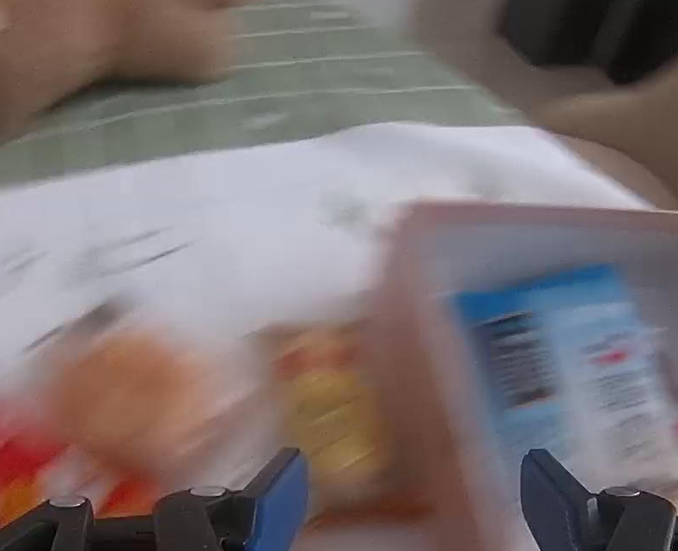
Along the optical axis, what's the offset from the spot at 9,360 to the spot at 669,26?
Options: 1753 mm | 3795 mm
1753 mm
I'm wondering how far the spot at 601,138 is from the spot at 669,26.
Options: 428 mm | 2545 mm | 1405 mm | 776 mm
1405 mm
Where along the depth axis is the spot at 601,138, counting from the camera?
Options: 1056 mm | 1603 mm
1056 mm
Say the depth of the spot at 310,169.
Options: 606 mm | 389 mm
389 mm
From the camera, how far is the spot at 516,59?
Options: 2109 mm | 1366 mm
2109 mm
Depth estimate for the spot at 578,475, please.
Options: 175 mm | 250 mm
250 mm
